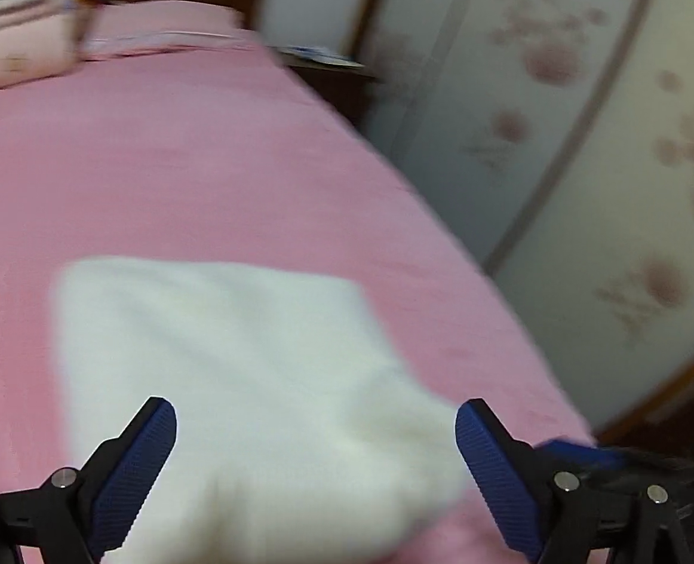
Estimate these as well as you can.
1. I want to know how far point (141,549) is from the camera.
Somewhere near 14.8 cm.
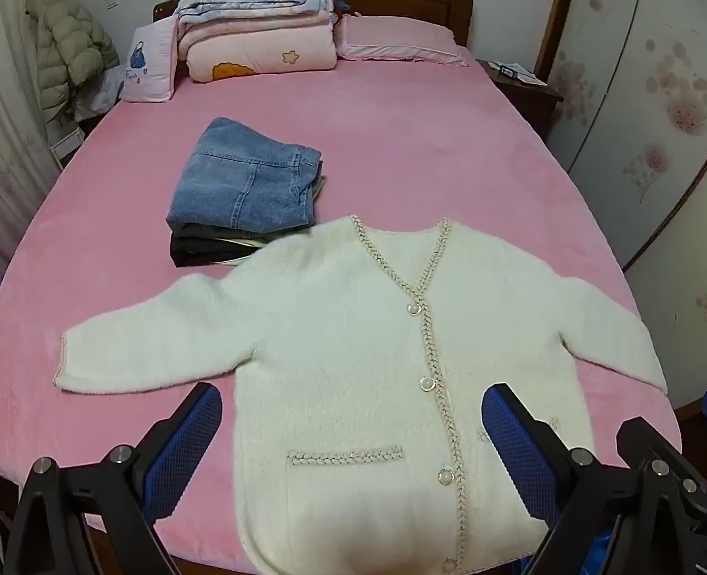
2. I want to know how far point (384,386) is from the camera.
Somewhere near 43.9 cm.
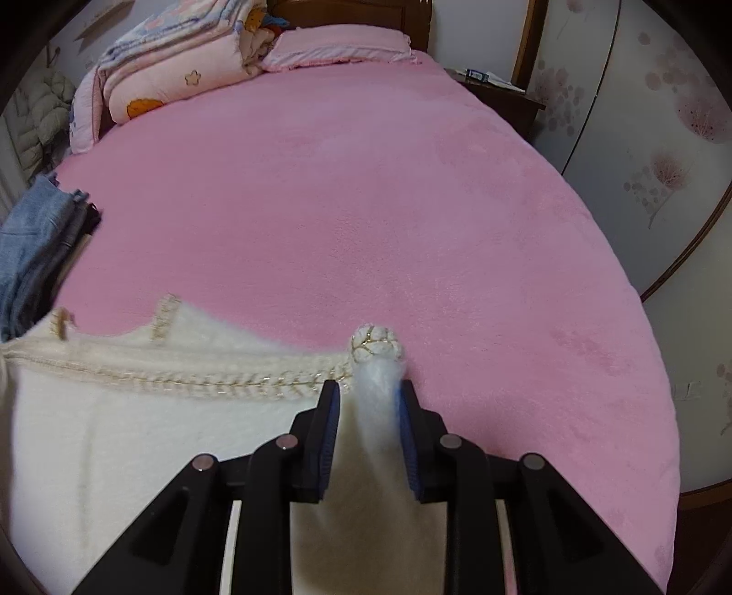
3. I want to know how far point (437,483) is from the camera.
Somewhere near 6.8 cm.
